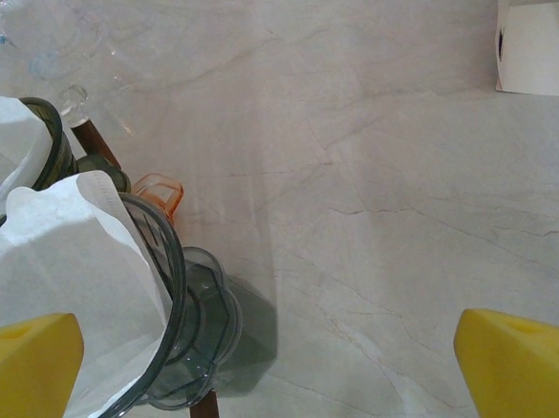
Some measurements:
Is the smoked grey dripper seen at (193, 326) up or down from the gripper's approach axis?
Down.
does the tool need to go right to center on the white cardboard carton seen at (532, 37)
Yep.
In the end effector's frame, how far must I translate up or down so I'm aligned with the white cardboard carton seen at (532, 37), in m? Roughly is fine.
Up by 0.05 metres.
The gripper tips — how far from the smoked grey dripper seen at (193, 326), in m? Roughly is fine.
About 0.14 metres.
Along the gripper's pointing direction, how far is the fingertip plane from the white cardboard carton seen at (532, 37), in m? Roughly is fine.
About 0.29 metres.
